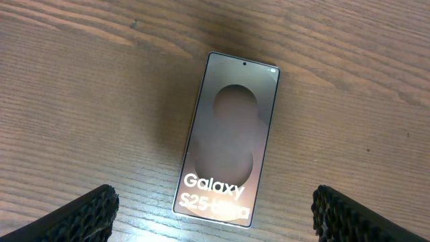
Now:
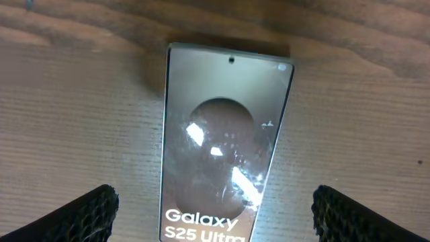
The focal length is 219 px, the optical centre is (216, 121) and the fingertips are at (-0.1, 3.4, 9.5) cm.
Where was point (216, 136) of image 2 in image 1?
[232, 110]
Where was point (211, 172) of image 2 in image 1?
[227, 140]
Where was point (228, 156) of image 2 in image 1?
[239, 127]
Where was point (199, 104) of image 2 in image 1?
[223, 87]
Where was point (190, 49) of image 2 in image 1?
[221, 55]
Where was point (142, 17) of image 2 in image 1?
[195, 39]
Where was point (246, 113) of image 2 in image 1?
[252, 96]
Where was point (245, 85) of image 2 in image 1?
[251, 78]
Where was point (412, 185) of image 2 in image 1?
[369, 170]
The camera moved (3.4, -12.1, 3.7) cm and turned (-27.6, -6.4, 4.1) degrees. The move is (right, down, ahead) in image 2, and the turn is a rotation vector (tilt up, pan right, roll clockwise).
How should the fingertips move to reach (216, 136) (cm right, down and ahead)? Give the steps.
Match in image 1: (232, 110)
Lens distortion: small
Corrected for the turn = (232, 110) rotated by (27.6, 6.4, -4.1) degrees = (257, -12)
Shift in y = -12 - 136 = -148 px
Pixels from centre = -12 - 121 = -133 px
Depth = (focal length · move down - pixels from centre · move ahead) / shift = (219 · (-12.1) - (-133) · 3.7) / (-148) = (-2649.9 - (-492.1)) / (-148) = -2157.8 / (-148) = 14.6 cm
Right of the camera = (x - centre x) · depth / focal length = (216 - 216) · 14.6 / 219 = 0.0 cm
Down from the camera = (y - centre y) · depth / focal length = (136 - 121) · 14.6 / 219 = 1.0 cm
From the fingertips = (right, down, depth) - fingertips = (0.0, 1.0, 14.6) - (-0.1, 3.4, 9.5) = (0.1, -2.4, 5.1) cm
Between the fingers? no
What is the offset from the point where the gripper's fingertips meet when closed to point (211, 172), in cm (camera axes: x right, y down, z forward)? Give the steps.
Match in image 1: (227, 140)
Lens distortion: small
Corrected for the turn = (227, 140) rotated by (27.6, 6.4, -4.1) degrees = (252, 27)
Shift in y = 27 - 172 = -145 px
Pixels from centre = 27 - 121 = -94 px
Depth = (focal length · move down - pixels from centre · move ahead) / shift = (219 · (-12.1) - (-94) · 3.7) / (-145) = (-2649.9 - (-347.8)) / (-145) = -2302.1 / (-145) = 15.9 cm
Right of the camera = (x - centre x) · depth / focal length = (211 - 216) · 15.9 / 219 = -0.4 cm
Down from the camera = (y - centre y) · depth / focal length = (172 - 121) · 15.9 / 219 = 3.7 cm
From the fingertips = (right, down, depth) - fingertips = (-0.4, 3.7, 15.9) - (-0.1, 3.4, 9.5) = (-0.3, 0.3, 6.4) cm
Between the fingers? no
